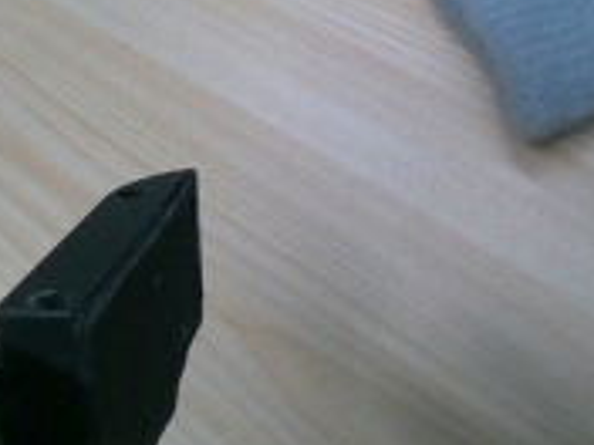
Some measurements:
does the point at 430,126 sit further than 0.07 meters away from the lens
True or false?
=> True.
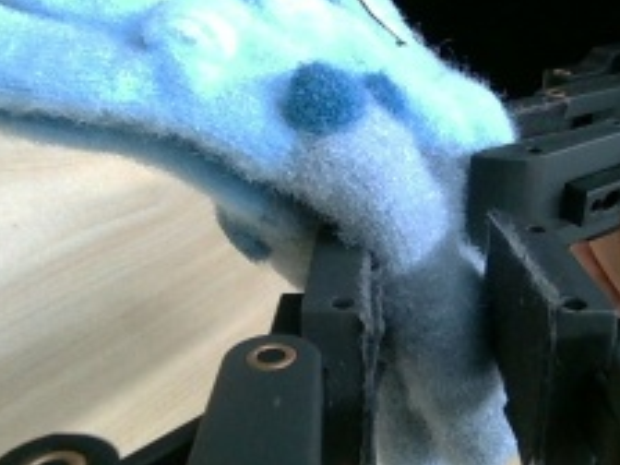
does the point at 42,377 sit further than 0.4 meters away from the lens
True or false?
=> False.
